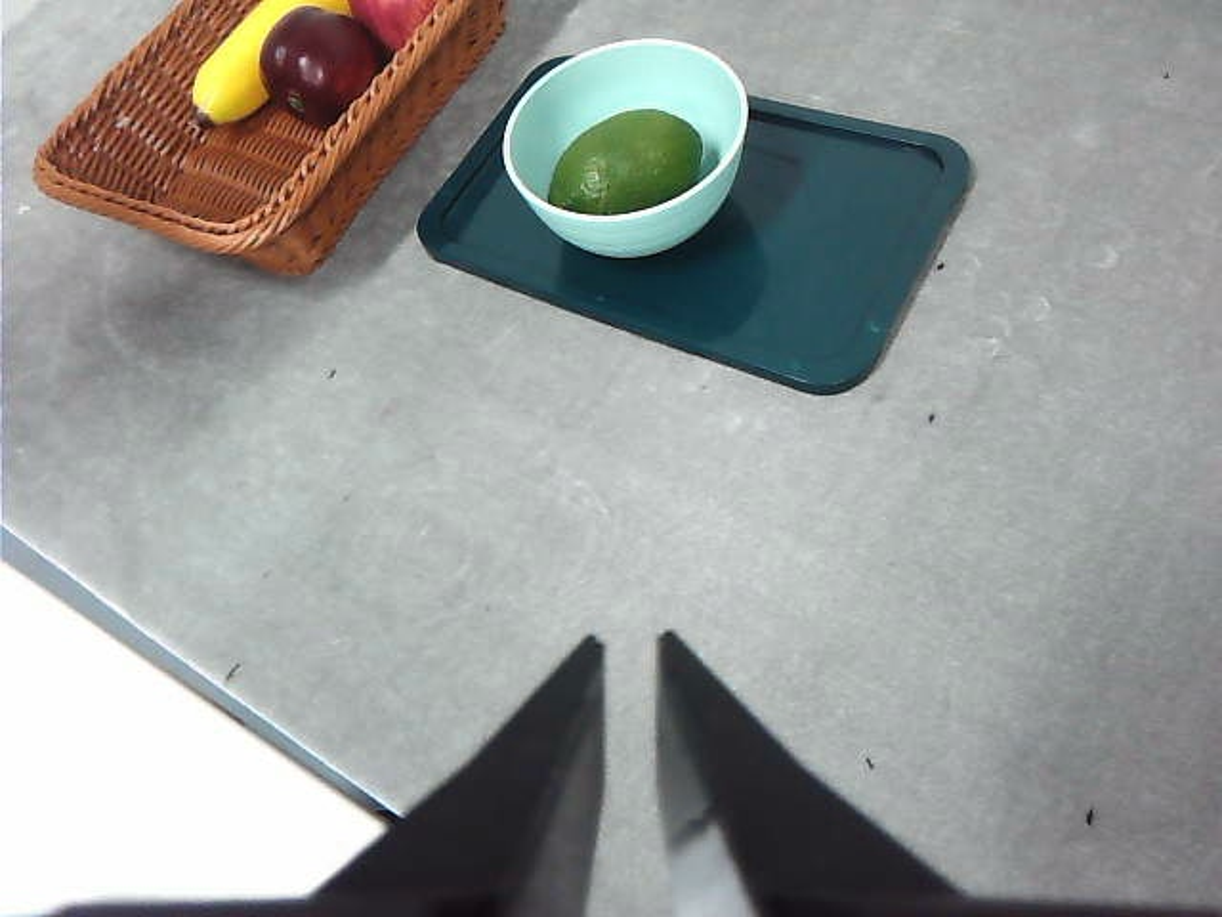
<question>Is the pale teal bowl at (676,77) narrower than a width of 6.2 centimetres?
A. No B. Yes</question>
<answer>A. No</answer>
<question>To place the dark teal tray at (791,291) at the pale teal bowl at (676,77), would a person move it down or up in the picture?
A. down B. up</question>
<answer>B. up</answer>
